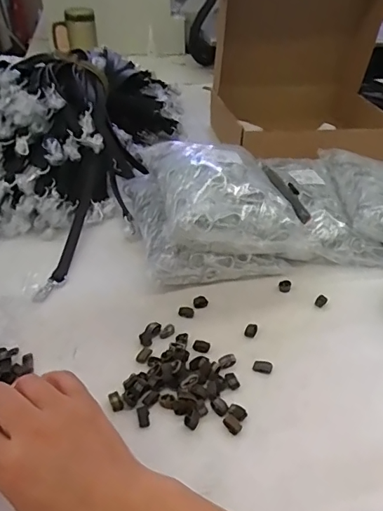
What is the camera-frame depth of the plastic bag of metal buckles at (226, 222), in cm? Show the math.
Opposite edges: (133, 222), (303, 223)
True size across the line of sight ≈ 23.7 cm
Apparent size = sqrt((303 - 133)^2 + (223 - 222)^2) = 170 px
Focal length ≈ 460 px
Distance = focal length * true size / apparent size = 460 * 23.7 / 170 = 64.1 cm
